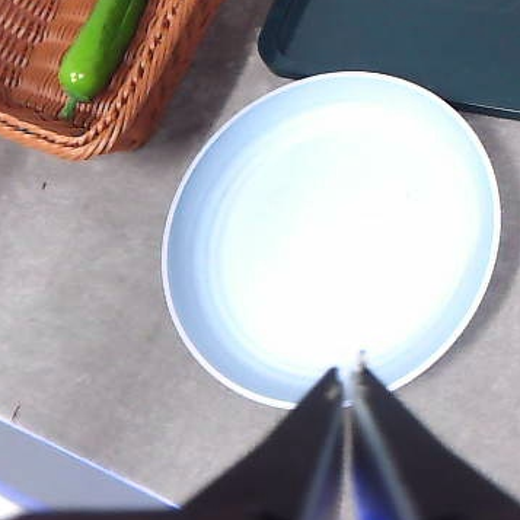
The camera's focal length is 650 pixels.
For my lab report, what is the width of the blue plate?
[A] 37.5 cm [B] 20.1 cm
B
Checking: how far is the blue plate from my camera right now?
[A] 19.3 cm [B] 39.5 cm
B
